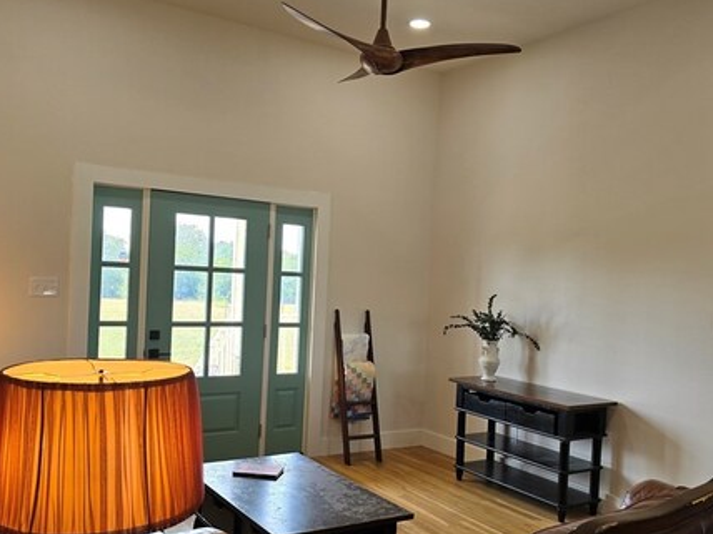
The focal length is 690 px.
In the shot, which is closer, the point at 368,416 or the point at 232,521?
the point at 232,521

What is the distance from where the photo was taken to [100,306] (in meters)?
4.75

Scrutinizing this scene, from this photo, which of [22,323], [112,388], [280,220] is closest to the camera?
[112,388]

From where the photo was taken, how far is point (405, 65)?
340cm

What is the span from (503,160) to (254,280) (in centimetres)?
215

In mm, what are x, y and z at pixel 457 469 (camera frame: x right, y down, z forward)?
(751, 1512, 5063)

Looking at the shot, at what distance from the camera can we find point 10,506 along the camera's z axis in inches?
43.2

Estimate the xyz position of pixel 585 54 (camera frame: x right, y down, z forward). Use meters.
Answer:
(1.59, -1.47, 4.86)

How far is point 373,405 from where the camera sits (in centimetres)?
564

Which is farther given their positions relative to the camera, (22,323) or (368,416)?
(368,416)

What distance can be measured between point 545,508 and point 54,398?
4015 millimetres

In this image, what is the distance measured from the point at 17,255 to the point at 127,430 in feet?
12.6

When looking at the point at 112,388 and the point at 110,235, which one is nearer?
the point at 112,388

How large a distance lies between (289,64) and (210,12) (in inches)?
26.9

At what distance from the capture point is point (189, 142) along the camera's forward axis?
5035 mm

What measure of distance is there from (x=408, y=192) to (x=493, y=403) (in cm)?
207

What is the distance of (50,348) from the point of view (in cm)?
457

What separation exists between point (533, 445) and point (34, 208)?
12.3 feet

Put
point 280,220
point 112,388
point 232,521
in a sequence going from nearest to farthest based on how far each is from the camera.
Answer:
1. point 112,388
2. point 232,521
3. point 280,220

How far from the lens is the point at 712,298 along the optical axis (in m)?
3.96

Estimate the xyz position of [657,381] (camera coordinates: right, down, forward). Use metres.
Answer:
(1.87, 0.71, 4.22)

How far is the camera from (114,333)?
4797 mm

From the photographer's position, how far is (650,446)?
4.23 metres
